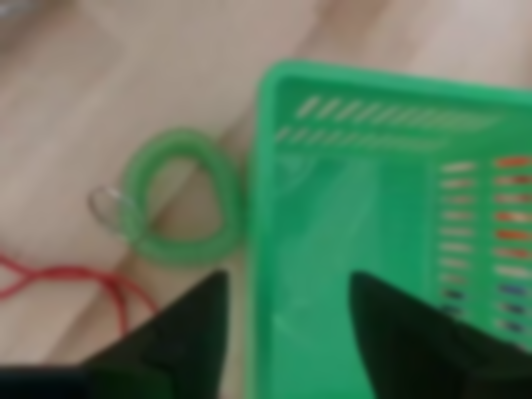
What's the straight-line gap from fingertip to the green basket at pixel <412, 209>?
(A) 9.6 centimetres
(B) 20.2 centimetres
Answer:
(A)
